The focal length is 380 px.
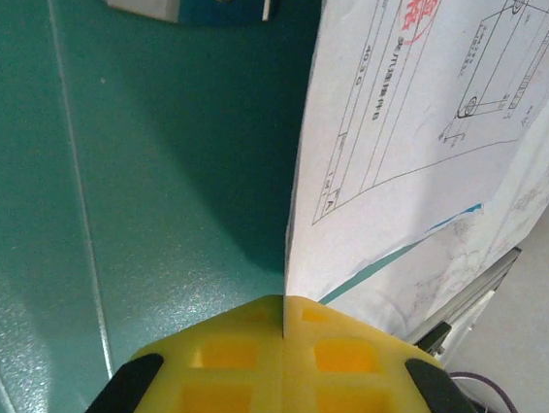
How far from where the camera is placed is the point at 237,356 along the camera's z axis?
72mm

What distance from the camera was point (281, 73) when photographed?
0.079 metres

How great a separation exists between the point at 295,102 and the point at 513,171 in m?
0.236

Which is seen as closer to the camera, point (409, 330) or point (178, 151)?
point (178, 151)

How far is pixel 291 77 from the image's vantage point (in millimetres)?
81

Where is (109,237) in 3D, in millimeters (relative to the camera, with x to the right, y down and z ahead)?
(-31, 6, 73)

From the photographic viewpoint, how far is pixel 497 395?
23.98 inches

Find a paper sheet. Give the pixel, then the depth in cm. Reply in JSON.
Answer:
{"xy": [437, 93], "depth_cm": 12.2}

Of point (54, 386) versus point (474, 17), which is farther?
point (474, 17)

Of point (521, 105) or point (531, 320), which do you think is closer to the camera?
point (521, 105)

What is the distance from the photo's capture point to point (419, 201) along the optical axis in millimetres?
166

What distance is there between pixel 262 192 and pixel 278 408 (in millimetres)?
54

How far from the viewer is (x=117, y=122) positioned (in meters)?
0.062

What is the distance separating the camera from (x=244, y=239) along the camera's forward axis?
0.333 ft

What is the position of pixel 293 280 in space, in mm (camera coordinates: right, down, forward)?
(6, 23, 118)

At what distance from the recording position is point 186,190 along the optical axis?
8.0 cm

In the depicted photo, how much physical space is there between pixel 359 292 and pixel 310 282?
62 mm

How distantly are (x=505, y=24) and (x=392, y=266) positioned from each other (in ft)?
0.387
